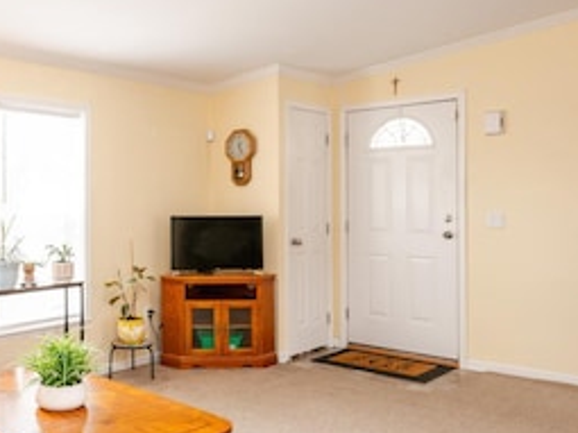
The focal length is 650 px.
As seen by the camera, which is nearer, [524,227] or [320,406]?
[320,406]

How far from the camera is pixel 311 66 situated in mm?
5513

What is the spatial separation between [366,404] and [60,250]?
2218 millimetres

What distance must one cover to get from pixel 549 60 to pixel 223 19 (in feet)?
8.00

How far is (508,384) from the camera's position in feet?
16.5

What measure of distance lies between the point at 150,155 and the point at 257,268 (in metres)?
1.24

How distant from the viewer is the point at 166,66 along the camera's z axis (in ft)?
16.2

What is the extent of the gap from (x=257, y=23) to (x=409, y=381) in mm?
2692

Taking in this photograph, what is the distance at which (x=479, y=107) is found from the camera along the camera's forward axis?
5.39 m

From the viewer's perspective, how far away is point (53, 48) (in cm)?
413

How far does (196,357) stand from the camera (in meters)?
5.03

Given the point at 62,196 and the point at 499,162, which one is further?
the point at 499,162

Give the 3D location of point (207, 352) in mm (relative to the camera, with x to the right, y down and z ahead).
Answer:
(-658, 1051, 5067)

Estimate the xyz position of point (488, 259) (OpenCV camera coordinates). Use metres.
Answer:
(1.41, 0.32, 5.39)

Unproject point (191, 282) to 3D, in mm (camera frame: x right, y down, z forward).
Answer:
(-777, 508, 5031)

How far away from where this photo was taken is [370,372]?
5.14 m

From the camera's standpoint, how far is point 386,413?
4182mm

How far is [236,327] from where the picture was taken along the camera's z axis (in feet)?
17.0

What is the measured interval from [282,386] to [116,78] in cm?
255

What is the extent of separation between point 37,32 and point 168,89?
1.58 meters

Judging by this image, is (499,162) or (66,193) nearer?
(66,193)
